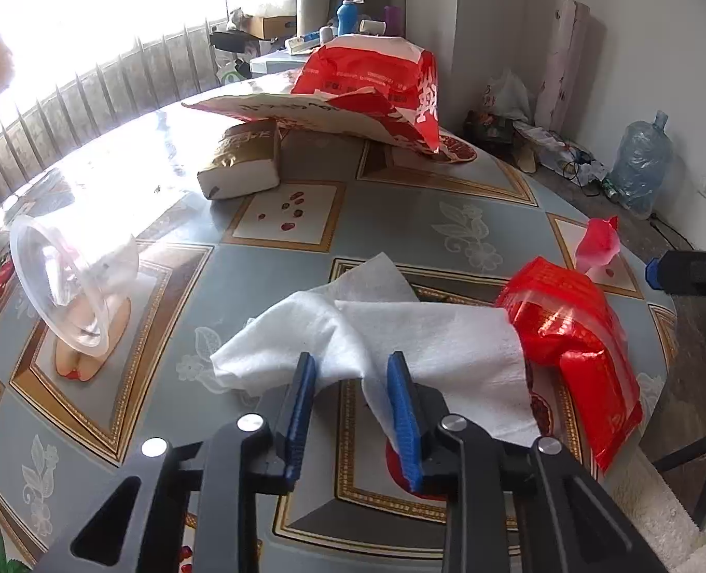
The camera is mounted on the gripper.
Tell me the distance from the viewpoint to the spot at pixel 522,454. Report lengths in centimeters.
6.7
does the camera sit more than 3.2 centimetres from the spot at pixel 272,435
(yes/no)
yes
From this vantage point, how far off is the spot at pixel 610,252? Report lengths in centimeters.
14.9
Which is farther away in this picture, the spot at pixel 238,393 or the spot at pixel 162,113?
spot at pixel 162,113
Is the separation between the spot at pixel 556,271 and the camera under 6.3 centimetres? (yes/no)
no
